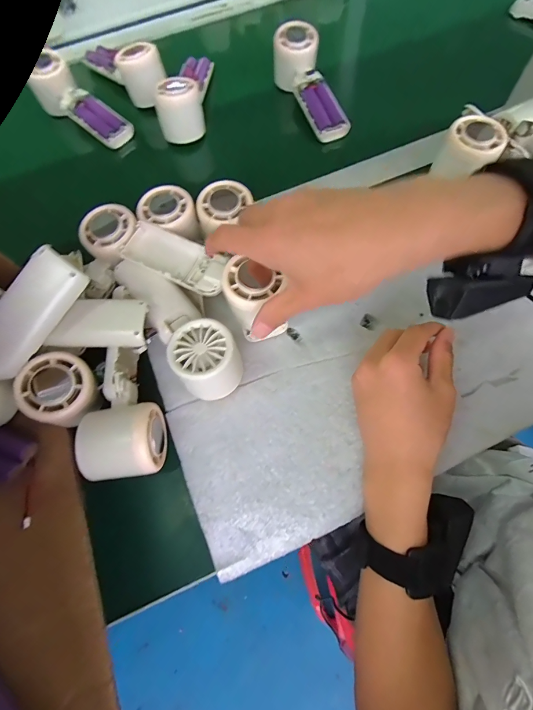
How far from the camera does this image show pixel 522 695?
0.624ft

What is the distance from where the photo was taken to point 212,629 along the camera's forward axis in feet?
2.98

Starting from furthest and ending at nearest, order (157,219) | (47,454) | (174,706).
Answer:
1. (174,706)
2. (157,219)
3. (47,454)

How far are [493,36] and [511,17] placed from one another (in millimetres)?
26

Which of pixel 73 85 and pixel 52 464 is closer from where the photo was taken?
pixel 52 464

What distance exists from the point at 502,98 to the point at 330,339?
631mm

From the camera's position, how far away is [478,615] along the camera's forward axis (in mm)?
254

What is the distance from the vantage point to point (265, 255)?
219 millimetres

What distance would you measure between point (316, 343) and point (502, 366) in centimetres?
16.7

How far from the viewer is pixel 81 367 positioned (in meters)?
0.28

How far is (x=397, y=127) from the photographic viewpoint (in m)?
0.74

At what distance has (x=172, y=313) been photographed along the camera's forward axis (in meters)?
0.30

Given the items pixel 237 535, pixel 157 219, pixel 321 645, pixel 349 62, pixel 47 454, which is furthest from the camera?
pixel 321 645

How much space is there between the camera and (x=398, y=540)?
24.3 cm

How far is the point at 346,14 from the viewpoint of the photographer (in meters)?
0.62

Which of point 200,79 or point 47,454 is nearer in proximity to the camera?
point 47,454

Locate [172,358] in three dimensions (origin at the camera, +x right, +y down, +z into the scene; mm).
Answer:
(-75, 3, 273)

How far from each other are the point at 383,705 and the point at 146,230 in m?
0.44

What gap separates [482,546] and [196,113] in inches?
22.95

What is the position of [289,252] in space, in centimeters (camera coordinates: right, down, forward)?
(1.4, -6.2, 20.6)

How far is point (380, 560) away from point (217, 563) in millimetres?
124

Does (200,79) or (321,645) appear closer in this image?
(200,79)

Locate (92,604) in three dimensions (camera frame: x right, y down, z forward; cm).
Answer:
(-13.2, 19.0, 25.9)
